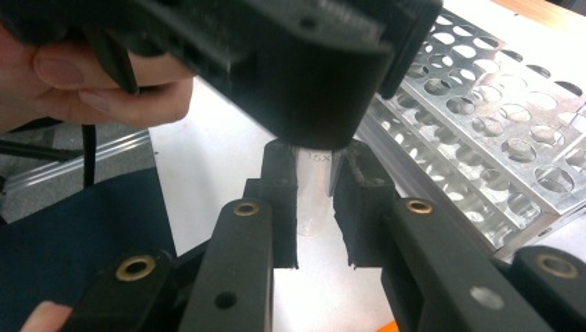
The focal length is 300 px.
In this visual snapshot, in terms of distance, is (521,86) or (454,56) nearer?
(521,86)

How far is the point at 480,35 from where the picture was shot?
252mm

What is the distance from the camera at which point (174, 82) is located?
0.14 meters

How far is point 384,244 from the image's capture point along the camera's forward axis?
81mm

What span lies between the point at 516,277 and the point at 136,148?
1.32 metres

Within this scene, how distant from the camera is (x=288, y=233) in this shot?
0.270 feet

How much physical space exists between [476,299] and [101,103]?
148 millimetres

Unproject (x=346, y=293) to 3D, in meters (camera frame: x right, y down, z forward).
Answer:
(0.037, 0.088, 0.206)

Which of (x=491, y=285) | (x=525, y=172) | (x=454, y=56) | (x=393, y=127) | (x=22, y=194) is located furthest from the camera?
(x=22, y=194)

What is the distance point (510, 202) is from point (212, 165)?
9.28 inches

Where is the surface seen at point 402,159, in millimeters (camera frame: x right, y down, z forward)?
(100, -5, 271)

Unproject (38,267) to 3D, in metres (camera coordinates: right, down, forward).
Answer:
(-0.230, 0.092, 0.269)

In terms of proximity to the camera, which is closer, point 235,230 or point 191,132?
point 235,230

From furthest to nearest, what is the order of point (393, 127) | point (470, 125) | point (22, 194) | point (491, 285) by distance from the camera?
1. point (22, 194)
2. point (393, 127)
3. point (470, 125)
4. point (491, 285)

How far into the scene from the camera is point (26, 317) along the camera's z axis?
245mm

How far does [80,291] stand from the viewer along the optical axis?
0.27 metres

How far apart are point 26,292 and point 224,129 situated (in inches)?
8.74

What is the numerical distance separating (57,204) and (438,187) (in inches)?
15.08

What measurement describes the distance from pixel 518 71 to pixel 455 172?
0.09 meters

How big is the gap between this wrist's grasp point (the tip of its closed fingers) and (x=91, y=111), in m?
0.13

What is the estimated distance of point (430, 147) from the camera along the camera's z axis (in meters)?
0.23

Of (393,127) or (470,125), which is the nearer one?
(470,125)

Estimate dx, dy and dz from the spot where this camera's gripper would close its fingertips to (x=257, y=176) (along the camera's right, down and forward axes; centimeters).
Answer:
(-4.0, 0.3, 16.1)

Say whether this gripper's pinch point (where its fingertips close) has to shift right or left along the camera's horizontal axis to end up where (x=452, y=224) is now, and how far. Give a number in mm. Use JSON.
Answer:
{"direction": "right", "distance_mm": 28}

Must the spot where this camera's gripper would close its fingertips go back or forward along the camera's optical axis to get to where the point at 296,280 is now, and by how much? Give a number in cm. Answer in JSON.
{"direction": "forward", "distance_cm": 10.3}

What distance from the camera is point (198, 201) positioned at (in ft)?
0.87

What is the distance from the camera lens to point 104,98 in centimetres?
12.9
